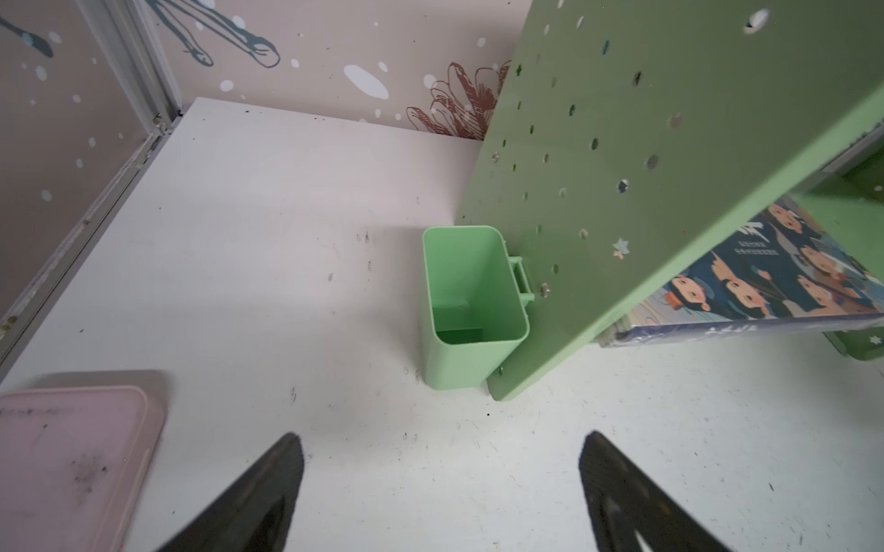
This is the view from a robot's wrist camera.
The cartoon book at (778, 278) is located 24.5 centimeters from the end effector's fingertips.
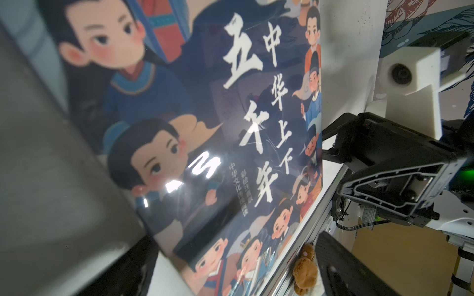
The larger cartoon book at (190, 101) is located 7.4 centimeters from the end effector's fingertips.
